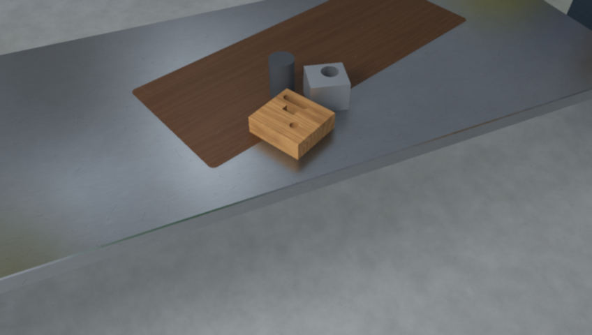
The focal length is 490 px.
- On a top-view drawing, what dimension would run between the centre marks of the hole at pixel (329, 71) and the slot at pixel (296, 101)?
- 3 inches.
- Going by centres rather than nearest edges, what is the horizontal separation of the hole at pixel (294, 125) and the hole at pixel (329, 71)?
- 5 inches.
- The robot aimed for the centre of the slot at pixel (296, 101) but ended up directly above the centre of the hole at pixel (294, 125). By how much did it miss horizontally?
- 2 inches.
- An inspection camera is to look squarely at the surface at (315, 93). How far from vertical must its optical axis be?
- 90°.
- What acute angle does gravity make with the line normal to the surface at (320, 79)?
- 0°.
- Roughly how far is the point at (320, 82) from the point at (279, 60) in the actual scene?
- 3 inches.
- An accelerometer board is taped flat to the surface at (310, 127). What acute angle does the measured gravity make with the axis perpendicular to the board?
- 0°.
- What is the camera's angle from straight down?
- 43°.
